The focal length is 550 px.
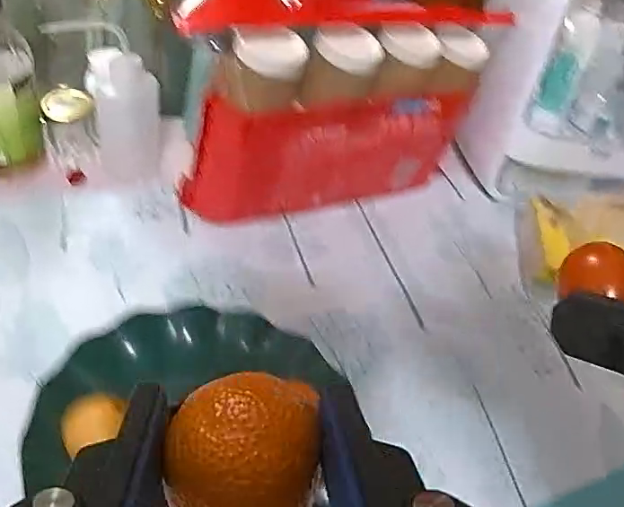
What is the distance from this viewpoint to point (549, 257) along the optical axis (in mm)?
509

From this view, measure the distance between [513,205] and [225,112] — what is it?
1.241ft

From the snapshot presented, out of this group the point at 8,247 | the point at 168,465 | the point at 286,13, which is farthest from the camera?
the point at 8,247

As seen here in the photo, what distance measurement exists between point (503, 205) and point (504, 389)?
24.7cm

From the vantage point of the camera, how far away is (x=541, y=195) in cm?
61.5

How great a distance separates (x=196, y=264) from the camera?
0.479m

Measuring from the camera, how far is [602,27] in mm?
562

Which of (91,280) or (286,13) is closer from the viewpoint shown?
(286,13)

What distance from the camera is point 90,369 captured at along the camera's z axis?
0.369 metres

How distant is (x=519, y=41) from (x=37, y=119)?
48.7 cm

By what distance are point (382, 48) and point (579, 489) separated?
406 millimetres

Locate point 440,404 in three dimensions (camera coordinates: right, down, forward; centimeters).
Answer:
(10.7, 12.2, 43.3)

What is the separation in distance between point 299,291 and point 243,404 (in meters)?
0.378

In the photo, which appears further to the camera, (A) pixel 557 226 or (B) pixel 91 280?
(A) pixel 557 226

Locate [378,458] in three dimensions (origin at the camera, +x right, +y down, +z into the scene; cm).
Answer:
(1.3, 3.7, 9.4)

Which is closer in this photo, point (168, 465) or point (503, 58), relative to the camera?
point (168, 465)

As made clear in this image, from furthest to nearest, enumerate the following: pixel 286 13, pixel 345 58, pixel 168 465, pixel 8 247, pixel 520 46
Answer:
pixel 520 46 → pixel 8 247 → pixel 345 58 → pixel 286 13 → pixel 168 465

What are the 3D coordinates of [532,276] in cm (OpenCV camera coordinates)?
(22.4, 2.3, 52.7)

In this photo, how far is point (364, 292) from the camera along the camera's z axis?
49.6cm

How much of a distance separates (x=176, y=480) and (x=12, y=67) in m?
0.470

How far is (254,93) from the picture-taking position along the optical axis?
0.393m

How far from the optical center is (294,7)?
0.385 m

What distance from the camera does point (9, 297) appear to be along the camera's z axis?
1.356 feet
